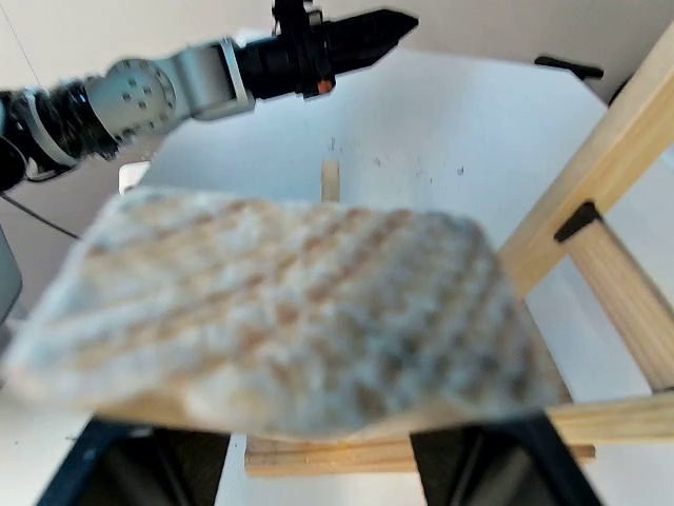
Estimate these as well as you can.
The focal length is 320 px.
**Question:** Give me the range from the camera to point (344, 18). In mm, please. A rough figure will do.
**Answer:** 268 mm

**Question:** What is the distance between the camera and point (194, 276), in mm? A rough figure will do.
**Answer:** 64 mm

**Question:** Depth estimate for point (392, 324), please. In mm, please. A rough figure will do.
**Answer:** 61 mm

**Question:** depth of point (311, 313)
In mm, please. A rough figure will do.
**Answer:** 61 mm

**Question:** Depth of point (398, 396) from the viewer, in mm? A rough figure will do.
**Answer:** 55 mm

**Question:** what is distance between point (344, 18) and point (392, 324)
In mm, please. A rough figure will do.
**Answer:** 303 mm

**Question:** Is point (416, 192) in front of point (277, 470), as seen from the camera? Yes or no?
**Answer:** no

